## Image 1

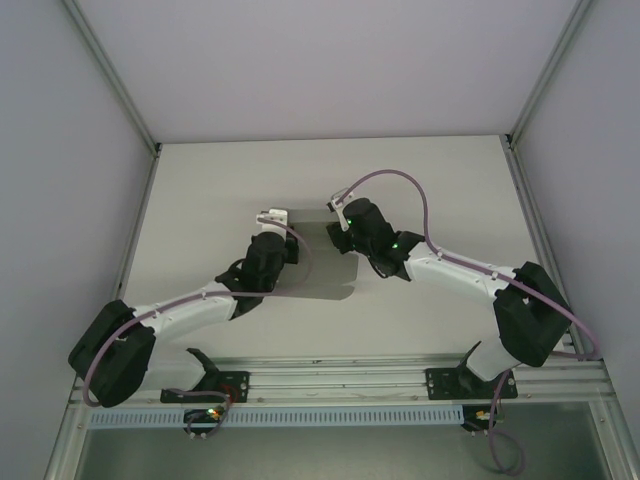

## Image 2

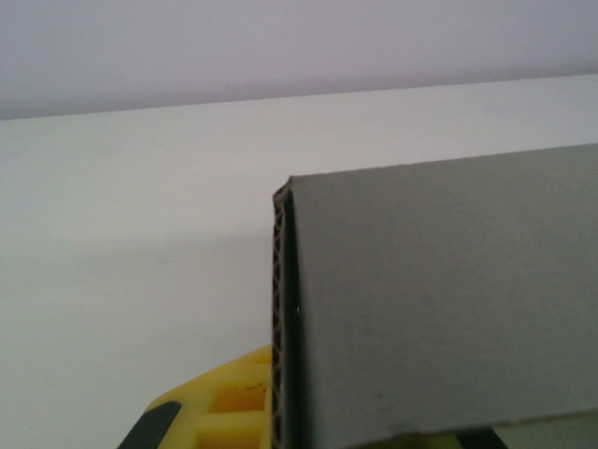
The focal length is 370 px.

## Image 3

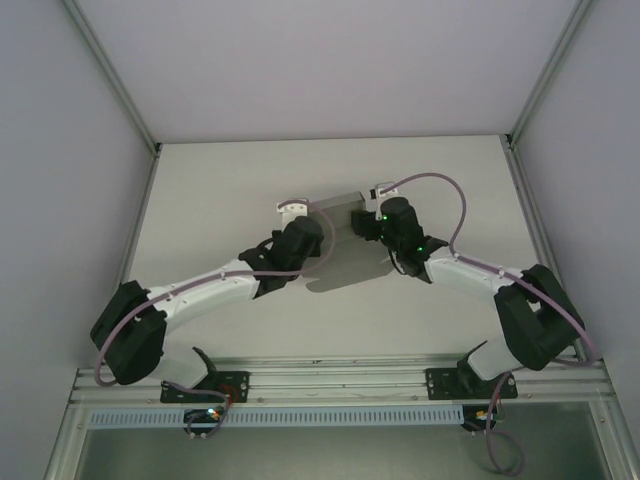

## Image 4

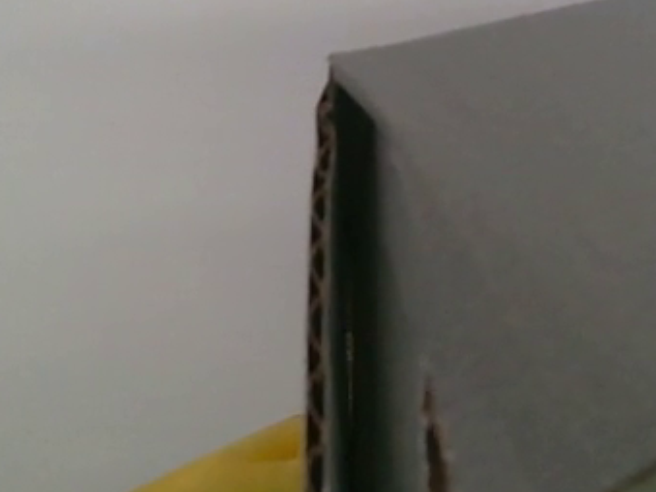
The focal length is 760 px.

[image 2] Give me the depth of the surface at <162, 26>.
Approximately 18.0 inches.

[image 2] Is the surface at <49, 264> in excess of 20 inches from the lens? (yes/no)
No.

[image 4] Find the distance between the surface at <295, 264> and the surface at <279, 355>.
I get 1.4 inches.

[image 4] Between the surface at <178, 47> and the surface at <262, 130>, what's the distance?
Estimated: 2.2 inches.

